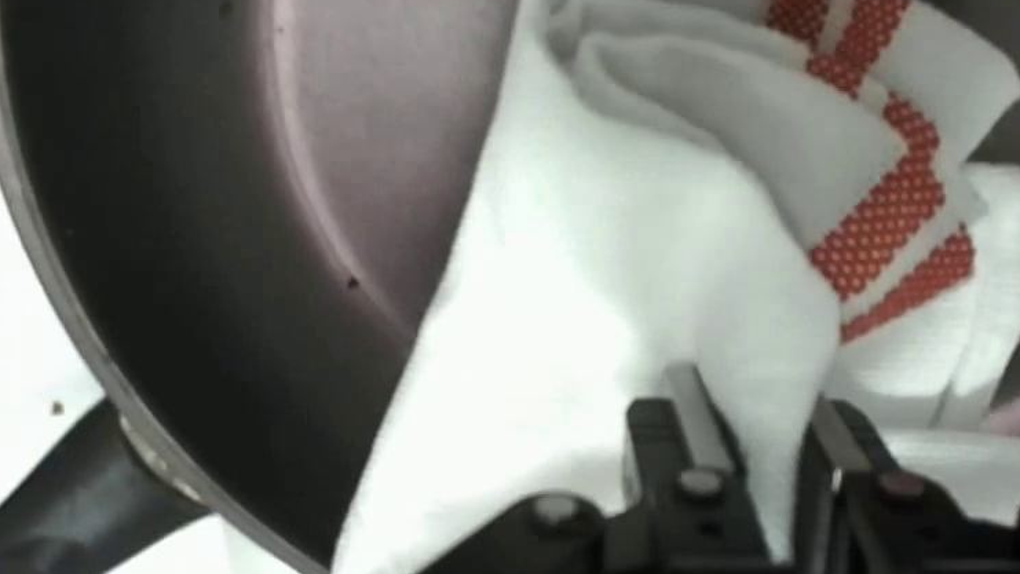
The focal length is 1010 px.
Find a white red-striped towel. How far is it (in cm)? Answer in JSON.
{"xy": [735, 218], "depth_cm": 14.7}
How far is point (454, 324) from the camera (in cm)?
16.0
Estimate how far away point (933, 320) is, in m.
0.161
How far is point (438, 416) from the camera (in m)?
0.160
